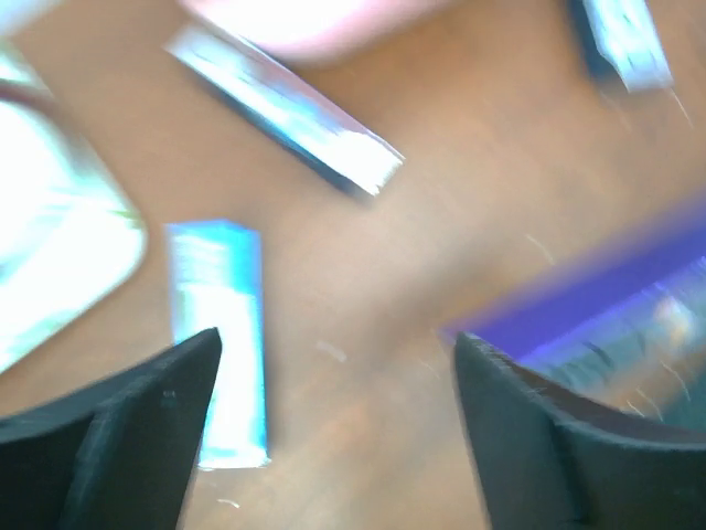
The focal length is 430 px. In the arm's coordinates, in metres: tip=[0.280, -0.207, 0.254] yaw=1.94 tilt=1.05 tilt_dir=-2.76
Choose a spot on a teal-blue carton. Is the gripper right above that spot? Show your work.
Teal-blue carton: pixel (214, 254)
Where the gripper would land: (353, 352)
Gap right in the picture ≈ -0.114 m
Gap up in the picture ≈ 0.079 m
Picture right, in the arm's axes = (cos(yaw), sin(yaw)) = (cos(1.94), sin(1.94)) = (-0.361, 0.933)
Picture up, in the arm's axes = (-sin(yaw), cos(yaw)) = (-0.933, -0.361)
Move = gap right · picture right + gap up · picture up = -0.114 · (-0.361, 0.933) + 0.079 · (-0.933, -0.361) = (-0.033, -0.135) m
New position = tip + move = (0.280, -0.207) + (-0.033, -0.135) = (0.247, -0.342) m
Distance to move = √((-0.033)² + (-0.135)²) = 0.139 m
Lined up (within 0.02 m)? 0.139 ≥ 0.02, so no
